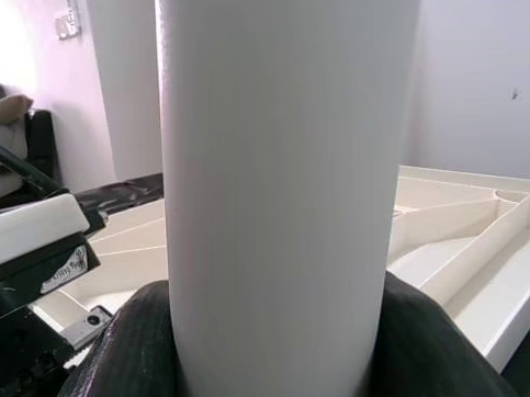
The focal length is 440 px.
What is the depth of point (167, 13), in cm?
6.0
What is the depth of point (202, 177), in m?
0.061
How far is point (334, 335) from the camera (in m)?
0.064
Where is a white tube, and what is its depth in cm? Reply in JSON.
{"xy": [283, 100], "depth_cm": 5.7}
